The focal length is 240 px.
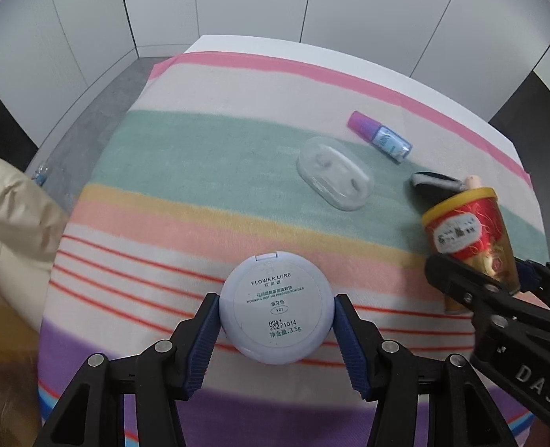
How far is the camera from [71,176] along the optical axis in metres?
0.66

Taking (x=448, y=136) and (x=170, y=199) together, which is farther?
(x=448, y=136)

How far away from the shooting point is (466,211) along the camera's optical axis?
108mm

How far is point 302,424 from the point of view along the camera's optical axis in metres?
0.10

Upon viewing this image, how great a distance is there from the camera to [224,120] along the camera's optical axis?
181 mm

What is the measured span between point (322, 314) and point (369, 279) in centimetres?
5.3

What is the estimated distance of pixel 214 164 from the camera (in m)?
0.16

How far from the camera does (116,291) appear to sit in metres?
0.12

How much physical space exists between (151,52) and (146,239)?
1368mm

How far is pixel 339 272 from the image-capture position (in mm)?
141

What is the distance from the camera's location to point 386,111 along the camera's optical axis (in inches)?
8.25

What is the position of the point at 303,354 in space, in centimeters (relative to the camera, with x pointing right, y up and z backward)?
(1.3, -5.9, -9.8)

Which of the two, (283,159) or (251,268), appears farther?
(283,159)

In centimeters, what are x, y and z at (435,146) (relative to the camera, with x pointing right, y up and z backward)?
(16.3, 8.1, -19.9)

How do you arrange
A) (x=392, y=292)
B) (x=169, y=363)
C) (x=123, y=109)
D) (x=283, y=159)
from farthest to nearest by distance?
(x=123, y=109)
(x=283, y=159)
(x=392, y=292)
(x=169, y=363)

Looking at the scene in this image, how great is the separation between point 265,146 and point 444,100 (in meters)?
0.28

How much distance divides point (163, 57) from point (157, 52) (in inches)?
2.17

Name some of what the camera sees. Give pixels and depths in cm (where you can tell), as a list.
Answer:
- cream padded sleeve (0, 208)
- can (462, 227): 10.8 cm
- striped cloth (197, 216): 14.7 cm
- round pale-lilac powder compact (275, 318): 10.4 cm
